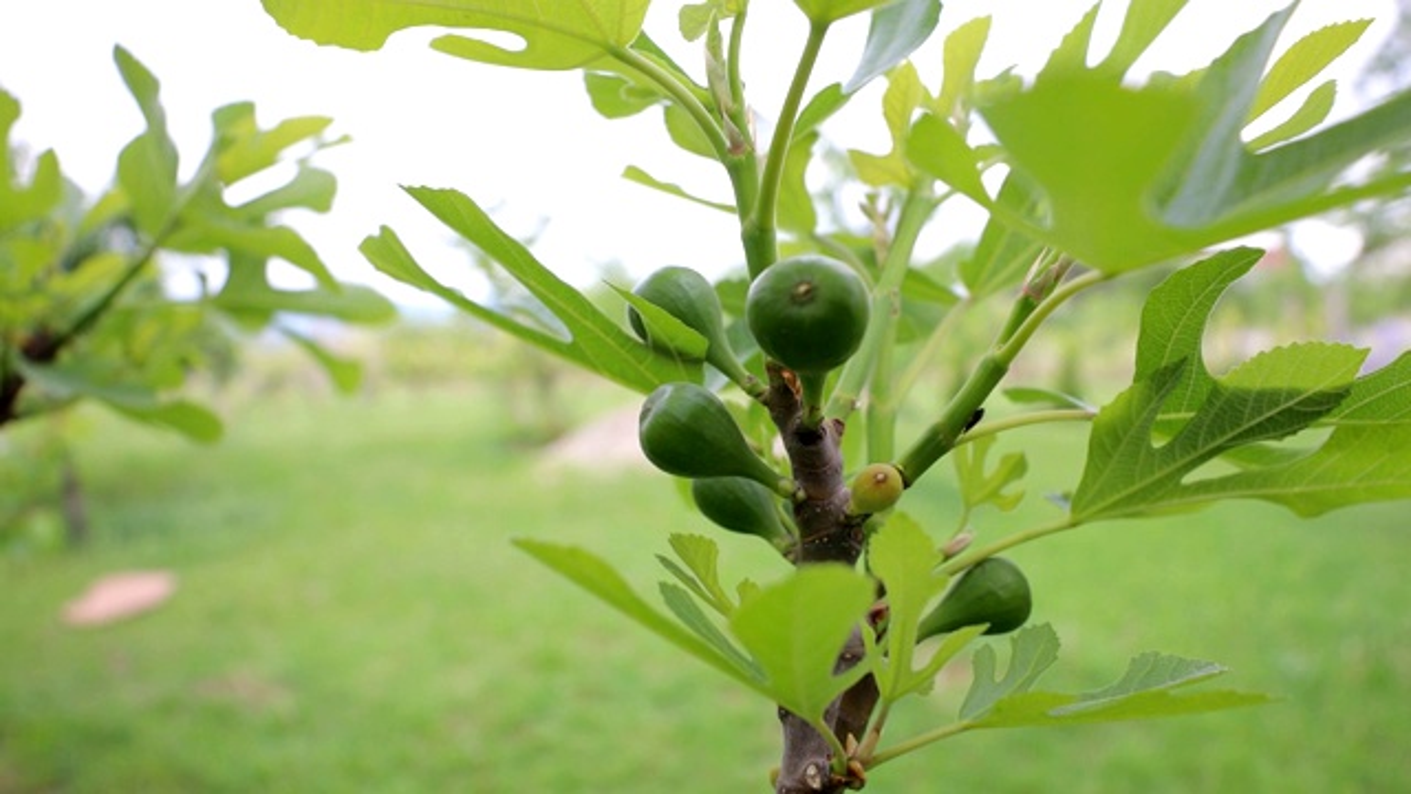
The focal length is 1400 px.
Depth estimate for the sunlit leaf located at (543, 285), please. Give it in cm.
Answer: 41.6 cm.
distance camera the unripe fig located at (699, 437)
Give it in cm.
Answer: 40.3 cm.
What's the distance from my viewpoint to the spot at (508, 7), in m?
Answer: 0.394 m.
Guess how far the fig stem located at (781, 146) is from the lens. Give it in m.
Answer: 0.395 m.
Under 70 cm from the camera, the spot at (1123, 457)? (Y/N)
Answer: Y.
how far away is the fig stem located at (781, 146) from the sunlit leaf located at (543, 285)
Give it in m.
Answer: 0.082 m.
